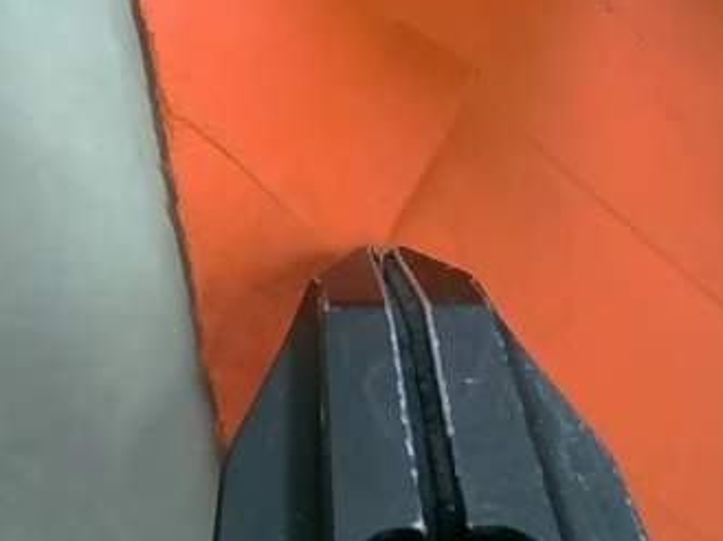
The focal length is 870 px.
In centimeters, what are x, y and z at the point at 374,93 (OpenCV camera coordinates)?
(0.2, -2.2, 10.8)

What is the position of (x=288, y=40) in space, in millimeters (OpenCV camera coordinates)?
(-9, -29, 107)

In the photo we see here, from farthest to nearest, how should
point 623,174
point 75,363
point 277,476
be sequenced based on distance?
1. point 623,174
2. point 75,363
3. point 277,476

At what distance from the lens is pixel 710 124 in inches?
6.08

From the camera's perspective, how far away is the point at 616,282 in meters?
0.13

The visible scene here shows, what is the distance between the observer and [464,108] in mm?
122

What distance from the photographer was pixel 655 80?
0.15m

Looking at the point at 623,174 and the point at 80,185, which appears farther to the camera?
the point at 623,174

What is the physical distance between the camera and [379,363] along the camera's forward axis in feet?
0.23

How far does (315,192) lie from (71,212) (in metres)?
0.03

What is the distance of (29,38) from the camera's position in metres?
0.09

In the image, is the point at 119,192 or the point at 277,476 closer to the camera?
the point at 277,476

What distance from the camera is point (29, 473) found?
0.08 m

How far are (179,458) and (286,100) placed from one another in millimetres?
41

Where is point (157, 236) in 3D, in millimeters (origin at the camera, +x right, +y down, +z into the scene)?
(-22, -4, 93)

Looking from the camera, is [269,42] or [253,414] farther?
[269,42]

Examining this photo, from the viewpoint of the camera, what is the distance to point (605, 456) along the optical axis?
2.67 inches

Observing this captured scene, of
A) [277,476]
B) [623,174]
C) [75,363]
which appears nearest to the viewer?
[277,476]

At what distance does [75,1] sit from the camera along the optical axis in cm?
9.6

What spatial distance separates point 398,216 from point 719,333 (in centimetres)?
5.9

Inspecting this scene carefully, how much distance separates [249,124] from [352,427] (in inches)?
1.69
